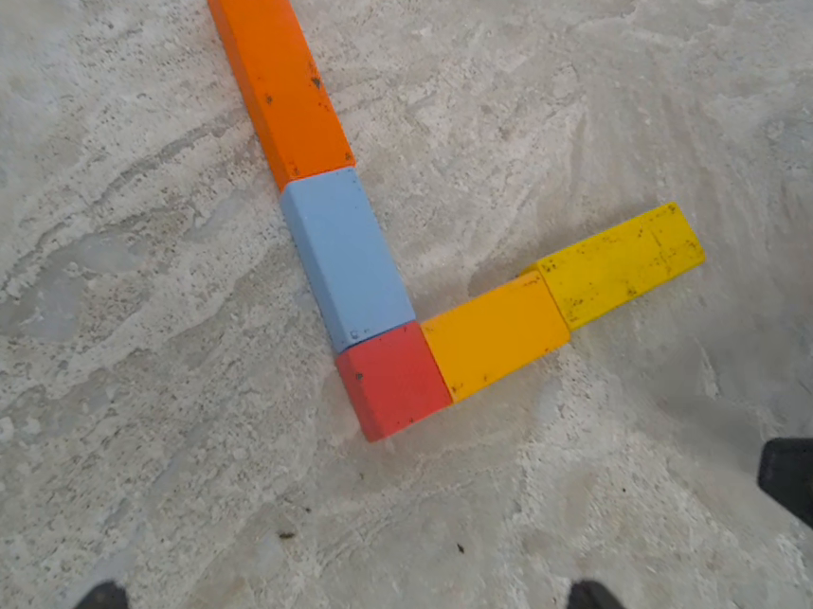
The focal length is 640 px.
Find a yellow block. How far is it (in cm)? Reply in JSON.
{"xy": [501, 328], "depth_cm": 24.0}
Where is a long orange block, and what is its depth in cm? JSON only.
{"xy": [255, 20], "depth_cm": 25.0}
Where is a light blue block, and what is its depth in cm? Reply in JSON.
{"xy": [337, 233], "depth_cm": 23.1}
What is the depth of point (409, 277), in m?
0.252
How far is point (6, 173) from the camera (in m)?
0.212
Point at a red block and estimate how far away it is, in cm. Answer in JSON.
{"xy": [394, 384], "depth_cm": 21.8}
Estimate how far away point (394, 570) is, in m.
0.210
